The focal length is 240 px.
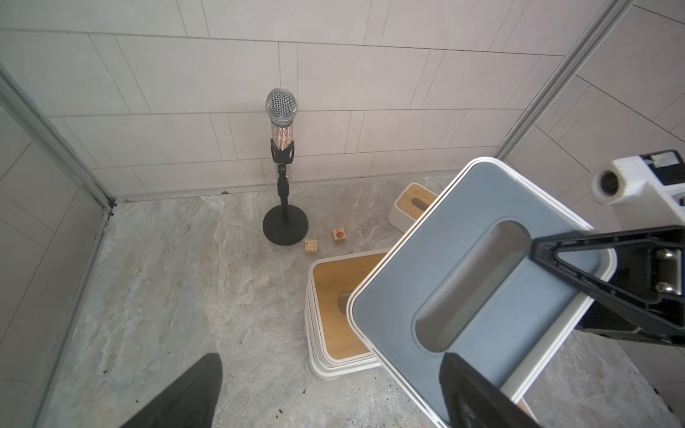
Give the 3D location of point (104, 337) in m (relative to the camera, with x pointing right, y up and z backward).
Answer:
(-0.410, -0.189, -0.429)

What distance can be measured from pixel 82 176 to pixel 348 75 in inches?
23.91

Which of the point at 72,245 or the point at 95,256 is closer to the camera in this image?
the point at 72,245

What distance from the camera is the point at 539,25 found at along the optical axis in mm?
531

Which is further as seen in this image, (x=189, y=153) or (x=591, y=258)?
(x=189, y=153)

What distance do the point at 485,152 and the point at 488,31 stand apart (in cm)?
37.3

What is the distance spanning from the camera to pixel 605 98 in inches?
22.15

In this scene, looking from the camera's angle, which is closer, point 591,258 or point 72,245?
point 591,258

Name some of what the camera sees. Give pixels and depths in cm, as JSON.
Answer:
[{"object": "microphone", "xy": [280, 107], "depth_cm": 37.5}]

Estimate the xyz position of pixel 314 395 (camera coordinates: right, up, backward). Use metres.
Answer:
(-0.032, -0.276, -0.415)

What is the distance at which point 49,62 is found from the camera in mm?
407

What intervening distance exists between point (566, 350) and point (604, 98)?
55.2 centimetres

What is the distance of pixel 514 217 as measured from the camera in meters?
0.200

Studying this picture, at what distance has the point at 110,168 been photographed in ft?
1.870

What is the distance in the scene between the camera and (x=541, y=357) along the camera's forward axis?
18.1 centimetres

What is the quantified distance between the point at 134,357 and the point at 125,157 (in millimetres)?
416

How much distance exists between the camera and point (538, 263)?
197 mm

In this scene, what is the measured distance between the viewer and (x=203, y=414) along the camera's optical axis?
80 mm
